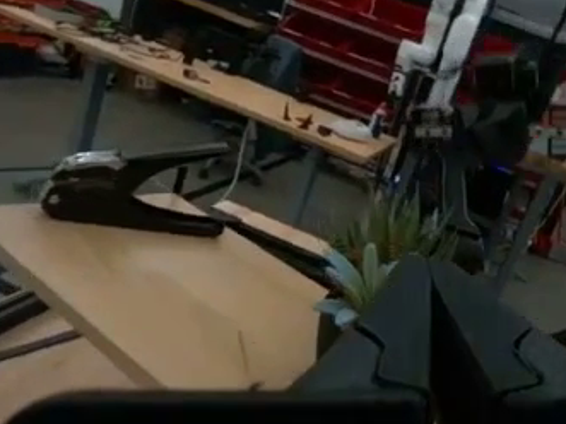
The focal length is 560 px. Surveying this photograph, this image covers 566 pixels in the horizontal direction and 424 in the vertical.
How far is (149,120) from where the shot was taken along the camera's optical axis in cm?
459.3

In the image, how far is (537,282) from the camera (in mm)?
3806

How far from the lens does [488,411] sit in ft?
0.20

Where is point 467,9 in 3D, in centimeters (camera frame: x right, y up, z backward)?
(79.9, 88.1, -227.6)

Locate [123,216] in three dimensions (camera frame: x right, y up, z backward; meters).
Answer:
(-0.126, -0.003, -0.479)

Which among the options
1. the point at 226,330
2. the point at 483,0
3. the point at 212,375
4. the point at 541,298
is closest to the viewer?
the point at 212,375

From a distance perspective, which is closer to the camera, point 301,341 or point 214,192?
point 301,341

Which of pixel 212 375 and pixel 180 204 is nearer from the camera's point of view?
pixel 212 375

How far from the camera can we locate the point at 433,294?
0.278 feet

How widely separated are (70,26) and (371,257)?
9.163ft

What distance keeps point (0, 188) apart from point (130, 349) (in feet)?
9.14

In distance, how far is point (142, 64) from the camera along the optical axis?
252.3 cm

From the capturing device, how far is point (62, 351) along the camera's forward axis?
0.54 m

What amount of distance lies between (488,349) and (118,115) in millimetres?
4667

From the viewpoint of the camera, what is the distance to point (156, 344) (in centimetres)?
34.9

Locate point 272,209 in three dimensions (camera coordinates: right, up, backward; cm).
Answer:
(-5.0, 1.8, -359.7)

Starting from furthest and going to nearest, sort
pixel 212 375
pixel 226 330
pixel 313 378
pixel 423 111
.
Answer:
1. pixel 423 111
2. pixel 226 330
3. pixel 212 375
4. pixel 313 378

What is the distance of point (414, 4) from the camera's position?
14.960 feet

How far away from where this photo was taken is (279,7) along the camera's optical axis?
16.215 ft

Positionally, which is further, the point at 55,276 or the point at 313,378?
the point at 55,276

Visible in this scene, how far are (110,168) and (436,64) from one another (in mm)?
2181

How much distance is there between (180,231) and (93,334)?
16.3cm
